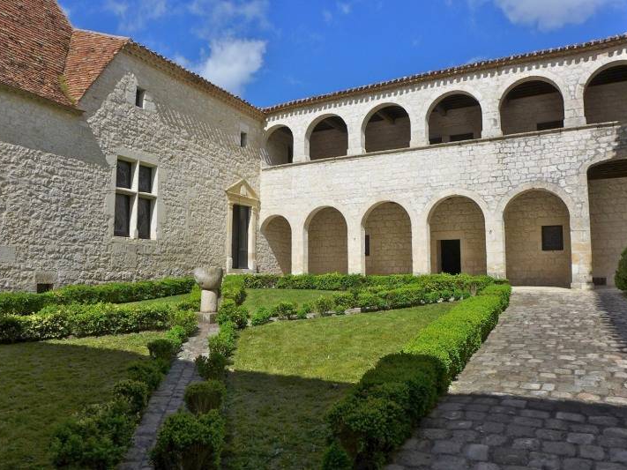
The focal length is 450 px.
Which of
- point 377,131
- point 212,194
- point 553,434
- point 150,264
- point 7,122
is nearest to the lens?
point 553,434

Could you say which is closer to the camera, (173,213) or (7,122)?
(7,122)

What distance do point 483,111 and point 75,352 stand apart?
48.1ft

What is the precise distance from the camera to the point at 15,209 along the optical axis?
11640mm

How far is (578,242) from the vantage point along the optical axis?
45.6 feet

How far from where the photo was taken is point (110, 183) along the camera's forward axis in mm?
13908

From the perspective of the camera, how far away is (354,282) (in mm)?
15771

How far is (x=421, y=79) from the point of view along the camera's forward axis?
16.9 m

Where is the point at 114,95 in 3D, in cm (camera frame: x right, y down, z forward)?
(-618, -433, 1409)

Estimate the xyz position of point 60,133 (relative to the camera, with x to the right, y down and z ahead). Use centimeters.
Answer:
(-704, -282, 1266)

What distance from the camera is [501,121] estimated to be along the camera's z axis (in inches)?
720

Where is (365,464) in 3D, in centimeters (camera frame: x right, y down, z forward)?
(42, 184, 358)

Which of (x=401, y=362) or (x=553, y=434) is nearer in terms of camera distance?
(x=553, y=434)

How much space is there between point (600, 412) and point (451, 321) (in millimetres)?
3090

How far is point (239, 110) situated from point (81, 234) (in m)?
8.80

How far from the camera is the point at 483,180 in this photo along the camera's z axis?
51.1 feet

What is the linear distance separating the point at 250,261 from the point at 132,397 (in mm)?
14442

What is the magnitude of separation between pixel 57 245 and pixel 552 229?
17.2m

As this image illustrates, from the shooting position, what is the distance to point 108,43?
14.5 m

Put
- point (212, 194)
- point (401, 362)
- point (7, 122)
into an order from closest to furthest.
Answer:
point (401, 362) → point (7, 122) → point (212, 194)

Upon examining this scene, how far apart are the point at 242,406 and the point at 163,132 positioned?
1267 cm

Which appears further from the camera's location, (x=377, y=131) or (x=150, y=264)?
(x=377, y=131)

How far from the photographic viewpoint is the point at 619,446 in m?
3.67
